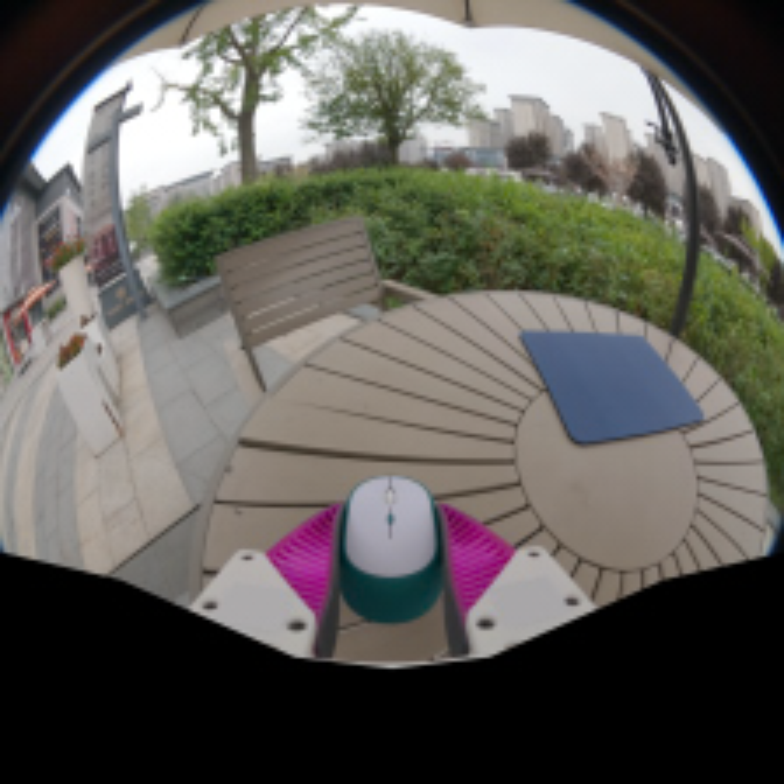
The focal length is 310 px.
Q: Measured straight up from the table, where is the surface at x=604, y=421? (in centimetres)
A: It's 0.0 centimeters up.
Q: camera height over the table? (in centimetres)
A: It's 20.9 centimeters up.
